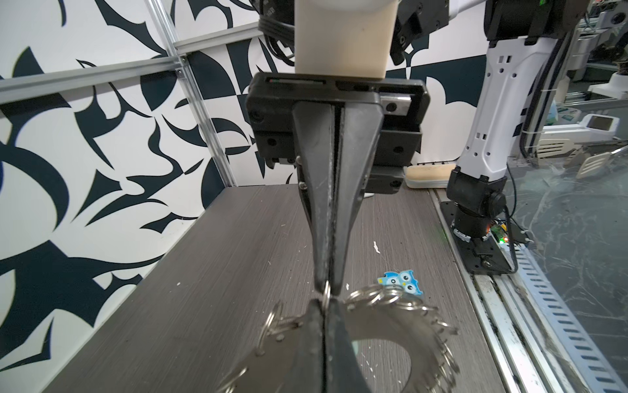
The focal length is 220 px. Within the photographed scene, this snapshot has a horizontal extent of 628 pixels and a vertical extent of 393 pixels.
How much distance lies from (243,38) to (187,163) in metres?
0.406

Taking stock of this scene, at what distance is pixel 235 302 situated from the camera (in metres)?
0.440

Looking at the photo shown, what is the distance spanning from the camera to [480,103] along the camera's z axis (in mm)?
349

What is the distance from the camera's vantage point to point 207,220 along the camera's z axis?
0.695m

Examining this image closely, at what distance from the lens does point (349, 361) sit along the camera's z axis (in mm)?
62

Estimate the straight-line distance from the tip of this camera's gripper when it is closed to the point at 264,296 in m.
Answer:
0.395

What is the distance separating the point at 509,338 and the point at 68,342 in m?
0.774

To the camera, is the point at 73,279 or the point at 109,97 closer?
the point at 73,279

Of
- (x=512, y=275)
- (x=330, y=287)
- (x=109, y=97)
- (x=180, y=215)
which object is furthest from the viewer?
(x=180, y=215)

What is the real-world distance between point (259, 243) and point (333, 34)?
0.531m

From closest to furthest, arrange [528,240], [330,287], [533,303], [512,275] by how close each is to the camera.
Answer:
[330,287]
[533,303]
[512,275]
[528,240]

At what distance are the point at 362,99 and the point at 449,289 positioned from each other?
1.328 ft

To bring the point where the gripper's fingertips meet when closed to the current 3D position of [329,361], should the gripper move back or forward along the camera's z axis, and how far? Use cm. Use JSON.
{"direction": "back", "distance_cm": 3.3}

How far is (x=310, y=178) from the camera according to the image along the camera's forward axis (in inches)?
3.73

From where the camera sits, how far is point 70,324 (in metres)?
0.430

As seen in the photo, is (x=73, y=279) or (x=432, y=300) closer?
(x=432, y=300)

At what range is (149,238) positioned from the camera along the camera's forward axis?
0.588 m

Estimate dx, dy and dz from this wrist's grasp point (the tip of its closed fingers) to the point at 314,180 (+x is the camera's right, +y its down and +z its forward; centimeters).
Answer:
(-0.3, -5.4, 0.0)

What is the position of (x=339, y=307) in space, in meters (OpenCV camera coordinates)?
(0.007, 0.044, 0.086)

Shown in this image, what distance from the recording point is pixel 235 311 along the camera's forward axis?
0.424 m

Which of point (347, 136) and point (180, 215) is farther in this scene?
point (180, 215)

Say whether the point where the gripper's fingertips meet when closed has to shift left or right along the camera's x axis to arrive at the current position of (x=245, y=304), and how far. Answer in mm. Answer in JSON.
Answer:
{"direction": "left", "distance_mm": 150}

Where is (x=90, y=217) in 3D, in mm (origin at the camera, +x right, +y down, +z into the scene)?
(-501, 60, 473)

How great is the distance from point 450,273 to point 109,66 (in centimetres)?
83.7

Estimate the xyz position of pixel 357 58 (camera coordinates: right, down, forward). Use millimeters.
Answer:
(18, -63, 113)

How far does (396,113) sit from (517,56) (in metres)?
0.300

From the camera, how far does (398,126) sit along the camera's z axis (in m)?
0.131
